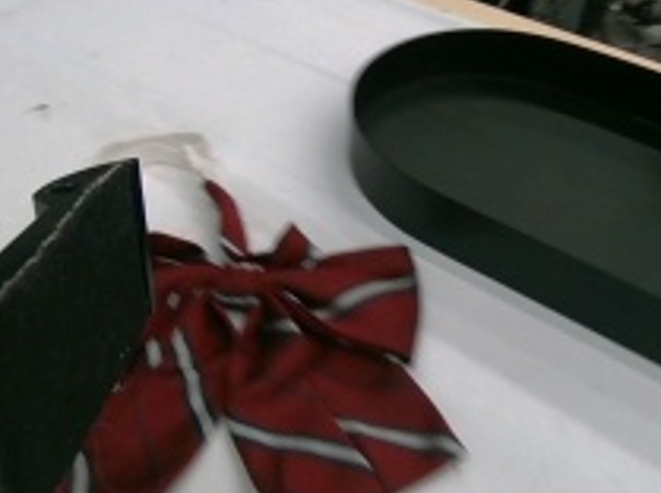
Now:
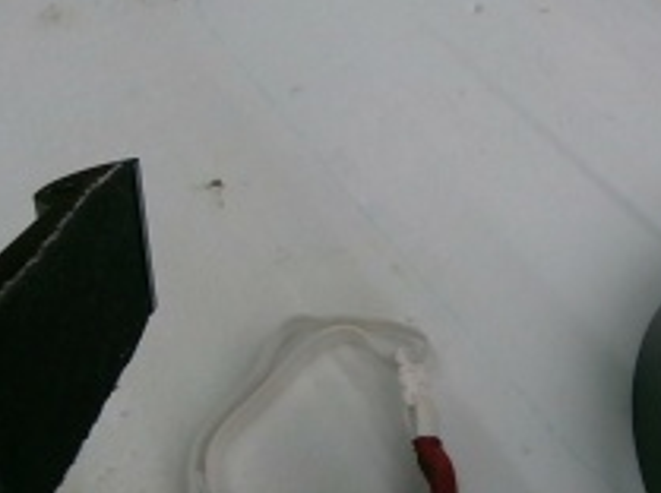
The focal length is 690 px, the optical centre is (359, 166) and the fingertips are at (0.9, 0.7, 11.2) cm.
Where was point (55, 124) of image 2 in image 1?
out of view
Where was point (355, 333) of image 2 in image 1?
[156, 147]
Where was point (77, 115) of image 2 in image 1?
out of view
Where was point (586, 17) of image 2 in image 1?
out of view
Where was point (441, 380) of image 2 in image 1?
[218, 165]
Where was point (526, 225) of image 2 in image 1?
[269, 94]
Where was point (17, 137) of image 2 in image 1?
out of view
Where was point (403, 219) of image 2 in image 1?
[183, 101]
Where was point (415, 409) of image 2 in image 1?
[201, 171]
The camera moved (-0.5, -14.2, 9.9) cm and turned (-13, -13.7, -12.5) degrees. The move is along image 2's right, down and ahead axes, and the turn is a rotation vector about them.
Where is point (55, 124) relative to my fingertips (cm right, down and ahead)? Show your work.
In image 1: out of view, so can't triangulate
Estimated depth ≈ 27.2 cm
Right of the camera = (x - centre x) * depth / focal length = (55 - 359) * 27.2 / 690 = -12.0 cm
Down from the camera = (y - centre y) * depth / focal length = (124 - 166) * 27.2 / 690 = -1.7 cm
Offset = (right, down, depth) - fingertips = (-12.0, -1.7, 27.2) - (0.9, 0.7, 11.2) = (-12.9, -2.4, 16.0) cm
If I closed now, would that point be between the fingertips? no
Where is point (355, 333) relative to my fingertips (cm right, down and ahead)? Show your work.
In image 1: (156, 147)
Lens distortion: small
Without the rotation = (156, 147) rotated by (13, 13.7, 12.5) degrees = (348, -35)
Parallax in y = -35 - 333 = -368 px
Pixels from centre = -35 - 166 = -201 px
Depth = (focal length * move down - pixels from centre * move ahead) / parallax = (690 * (-14.2) - (-201) * 9.9) / (-368) = (-9798 - (-1989.9)) / (-368) = -7808.1 / (-368) = 21.2 cm
Right of the camera = (x - centre x) * depth / focal length = (355 - 359) * 21.2 / 690 = -0.1 cm
Down from the camera = (y - centre y) * depth / focal length = (333 - 166) * 21.2 / 690 = 5.1 cm
Offset = (right, down, depth) - fingertips = (-0.1, 5.1, 21.2) - (0.9, 0.7, 11.2) = (-1.0, 4.4, 10.0) cm
If I closed now, would that point be between the fingertips? no
